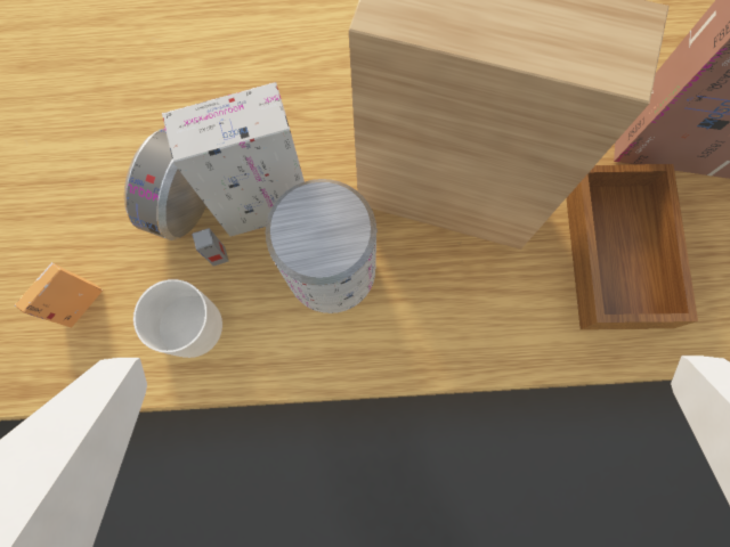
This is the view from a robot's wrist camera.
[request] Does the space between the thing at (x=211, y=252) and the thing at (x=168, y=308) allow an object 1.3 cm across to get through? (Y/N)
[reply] Y
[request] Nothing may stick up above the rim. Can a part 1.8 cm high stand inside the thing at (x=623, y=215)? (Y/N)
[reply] Y
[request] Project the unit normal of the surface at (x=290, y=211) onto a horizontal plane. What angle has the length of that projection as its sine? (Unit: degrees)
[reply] Approximately 0°
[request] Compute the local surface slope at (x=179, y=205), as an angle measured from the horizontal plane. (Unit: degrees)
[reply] Approximately 90°
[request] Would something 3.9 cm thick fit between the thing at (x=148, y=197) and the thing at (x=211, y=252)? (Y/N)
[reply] N
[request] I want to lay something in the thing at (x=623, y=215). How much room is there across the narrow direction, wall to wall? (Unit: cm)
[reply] Approximately 6.2 cm
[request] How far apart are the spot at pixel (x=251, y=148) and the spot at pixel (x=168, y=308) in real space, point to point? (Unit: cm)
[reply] Approximately 17.9 cm
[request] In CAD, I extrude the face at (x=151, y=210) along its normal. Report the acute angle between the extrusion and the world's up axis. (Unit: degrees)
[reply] Approximately 48°
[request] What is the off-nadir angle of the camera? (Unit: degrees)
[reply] Approximately 14°
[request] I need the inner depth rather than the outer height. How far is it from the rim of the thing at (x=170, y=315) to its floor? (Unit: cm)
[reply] Approximately 4.7 cm
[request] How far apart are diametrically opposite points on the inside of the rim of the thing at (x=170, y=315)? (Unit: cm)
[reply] Approximately 5.2 cm
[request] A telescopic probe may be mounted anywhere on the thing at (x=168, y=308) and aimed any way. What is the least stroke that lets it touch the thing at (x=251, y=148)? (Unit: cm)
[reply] Approximately 5.5 cm
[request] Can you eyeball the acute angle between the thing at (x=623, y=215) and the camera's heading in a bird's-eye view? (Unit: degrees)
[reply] Approximately 1°
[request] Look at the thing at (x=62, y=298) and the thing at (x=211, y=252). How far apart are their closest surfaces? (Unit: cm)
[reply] Approximately 9.4 cm
